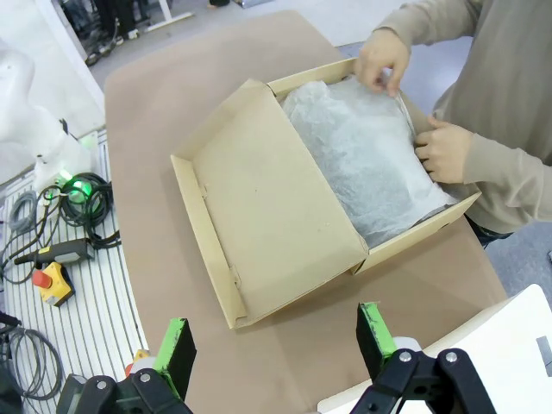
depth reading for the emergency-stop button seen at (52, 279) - 58.8 cm.
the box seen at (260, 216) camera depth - 46.7 cm.
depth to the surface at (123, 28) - 227.5 cm.
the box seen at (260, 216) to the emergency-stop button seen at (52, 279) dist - 53.7 cm.
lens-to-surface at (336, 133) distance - 48.1 cm.
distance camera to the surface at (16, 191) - 78.4 cm.
